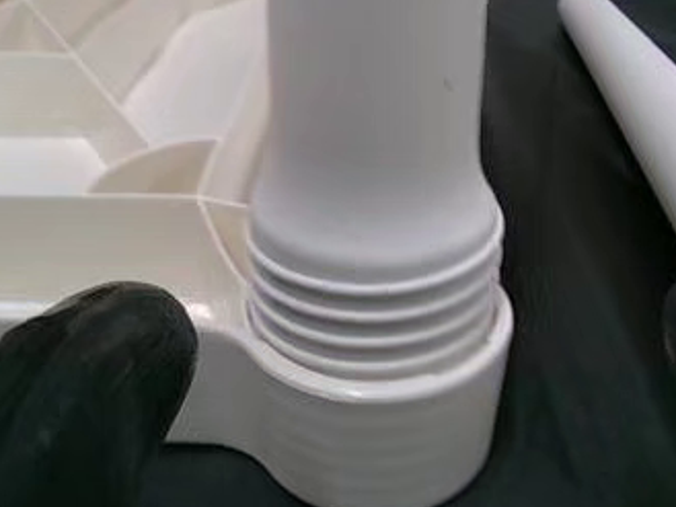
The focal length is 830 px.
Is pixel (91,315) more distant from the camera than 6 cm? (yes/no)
yes
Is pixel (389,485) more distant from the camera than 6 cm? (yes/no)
yes
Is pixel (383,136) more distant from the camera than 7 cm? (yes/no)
yes
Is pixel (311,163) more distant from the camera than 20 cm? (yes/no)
no
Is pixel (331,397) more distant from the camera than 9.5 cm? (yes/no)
yes
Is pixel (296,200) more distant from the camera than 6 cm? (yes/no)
yes
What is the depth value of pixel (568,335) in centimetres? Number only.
20.4
